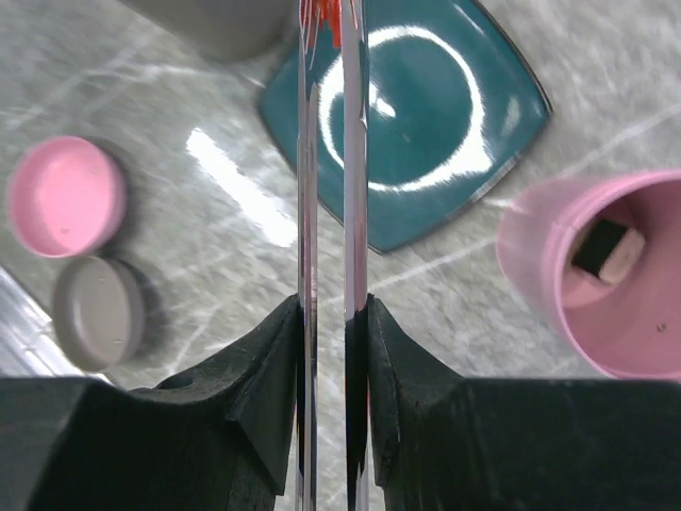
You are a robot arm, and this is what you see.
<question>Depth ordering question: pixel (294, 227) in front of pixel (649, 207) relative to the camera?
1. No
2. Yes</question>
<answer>1.</answer>
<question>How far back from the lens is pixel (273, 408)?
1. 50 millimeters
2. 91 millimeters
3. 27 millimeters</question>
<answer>2.</answer>
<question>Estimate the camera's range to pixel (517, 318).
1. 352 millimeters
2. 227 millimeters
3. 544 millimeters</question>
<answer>1.</answer>
